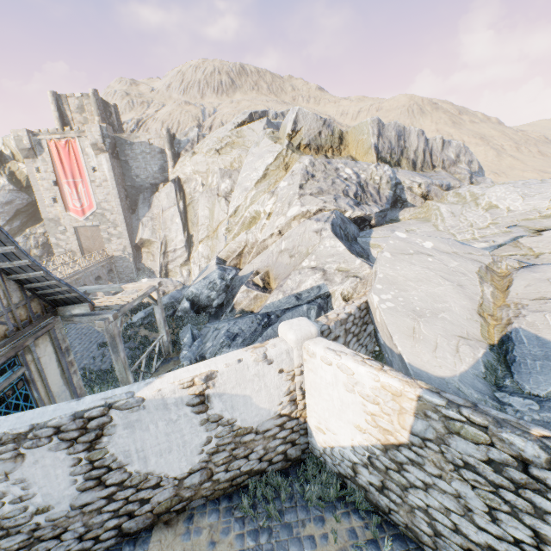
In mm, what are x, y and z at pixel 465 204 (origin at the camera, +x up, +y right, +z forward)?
(3517, 9399, 13641)

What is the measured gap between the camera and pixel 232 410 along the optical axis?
533cm

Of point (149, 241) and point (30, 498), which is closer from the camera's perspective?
point (30, 498)

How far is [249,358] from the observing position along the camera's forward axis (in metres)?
5.22

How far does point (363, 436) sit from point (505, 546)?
208cm

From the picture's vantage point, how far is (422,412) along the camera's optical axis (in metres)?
4.03

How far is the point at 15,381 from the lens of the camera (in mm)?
5562

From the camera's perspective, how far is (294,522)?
204 inches

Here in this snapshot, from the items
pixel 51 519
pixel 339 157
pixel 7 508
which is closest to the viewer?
pixel 7 508

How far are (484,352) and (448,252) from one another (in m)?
3.43

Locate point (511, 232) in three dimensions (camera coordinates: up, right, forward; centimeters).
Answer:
(150, 831, 969)

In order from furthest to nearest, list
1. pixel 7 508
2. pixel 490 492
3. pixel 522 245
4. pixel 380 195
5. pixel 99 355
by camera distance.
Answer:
1. pixel 380 195
2. pixel 99 355
3. pixel 522 245
4. pixel 7 508
5. pixel 490 492

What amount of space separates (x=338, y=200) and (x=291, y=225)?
9.58 ft

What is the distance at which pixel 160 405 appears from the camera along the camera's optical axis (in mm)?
4789

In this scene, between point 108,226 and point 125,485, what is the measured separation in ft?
116

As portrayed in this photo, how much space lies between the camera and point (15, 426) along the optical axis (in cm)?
407

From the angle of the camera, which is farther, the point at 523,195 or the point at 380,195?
the point at 380,195

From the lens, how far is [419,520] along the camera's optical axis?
4.55 metres

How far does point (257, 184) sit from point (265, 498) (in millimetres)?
21937

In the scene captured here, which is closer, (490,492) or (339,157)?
(490,492)

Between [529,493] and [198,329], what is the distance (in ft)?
38.1

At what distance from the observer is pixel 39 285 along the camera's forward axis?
6297mm

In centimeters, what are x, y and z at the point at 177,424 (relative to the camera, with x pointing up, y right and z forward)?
(-269, -177, 500)
